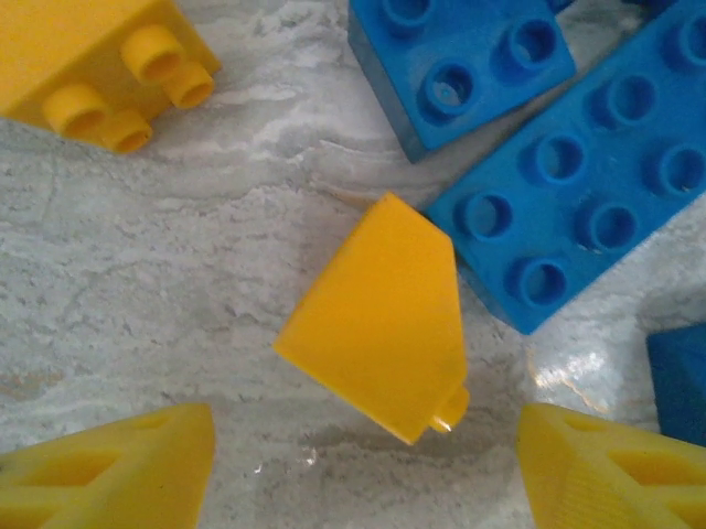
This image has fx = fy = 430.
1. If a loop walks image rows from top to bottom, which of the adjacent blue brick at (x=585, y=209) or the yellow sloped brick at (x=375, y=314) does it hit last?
The yellow sloped brick
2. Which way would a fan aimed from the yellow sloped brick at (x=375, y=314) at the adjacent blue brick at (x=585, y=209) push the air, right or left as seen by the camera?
Right
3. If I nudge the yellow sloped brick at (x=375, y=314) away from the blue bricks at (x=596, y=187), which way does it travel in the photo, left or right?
Left
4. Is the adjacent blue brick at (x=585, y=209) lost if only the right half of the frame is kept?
No
